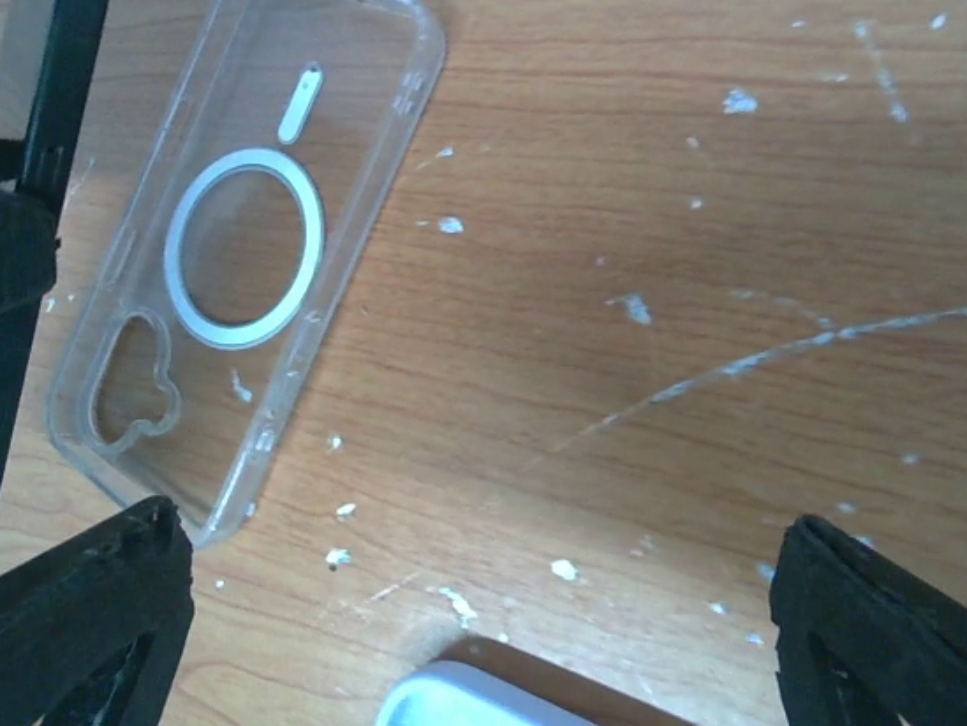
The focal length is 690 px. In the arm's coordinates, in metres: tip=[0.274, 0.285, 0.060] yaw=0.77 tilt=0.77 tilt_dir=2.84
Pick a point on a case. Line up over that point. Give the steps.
Case: at (312, 67)
Where the gripper would land: (592, 498)
Offset right in the picture ≈ -0.074 m
Offset up in the picture ≈ 0.111 m
Picture right, in the arm's axes = (cos(yaw), sin(yaw)) = (cos(0.77), sin(0.77)) = (0.718, 0.696)
Picture up, in the arm's axes = (-sin(yaw), cos(yaw)) = (-0.696, 0.718)
Move = offset right * picture right + offset up * picture up = -0.074 * (0.718, 0.696) + 0.111 * (-0.696, 0.718) = (-0.130, 0.028) m
Target = tip + move = (0.274, 0.285) + (-0.130, 0.028) = (0.144, 0.313) m
Length of the move = sqrt((-0.130)^2 + 0.028^2) = 0.133 m
Lined up to begin with (within 0.02 m)? 0.133 >= 0.02, so no
